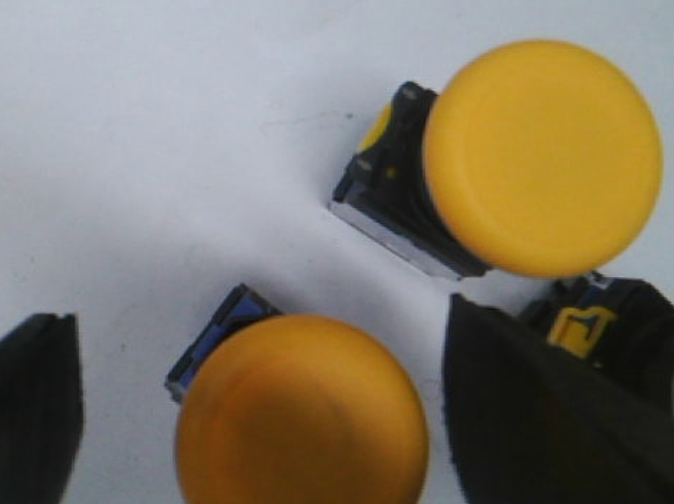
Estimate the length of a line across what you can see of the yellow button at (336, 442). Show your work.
Real size ≈ 3.9 cm
Opposite edges: (176, 442), (428, 442)
Apparent size = 428 - 176 = 252 px
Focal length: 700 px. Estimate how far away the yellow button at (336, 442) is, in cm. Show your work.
Distance from the camera = focal length · real size / apparent size = 700 · 3.9 / 252 = 10.8 cm
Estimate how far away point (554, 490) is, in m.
0.087
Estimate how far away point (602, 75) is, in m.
0.116
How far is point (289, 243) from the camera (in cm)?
18.5
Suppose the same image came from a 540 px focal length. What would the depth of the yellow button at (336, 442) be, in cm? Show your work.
Distance from the camera = focal length · real size / apparent size = 540 · 3.9 / 252 = 8.4 cm
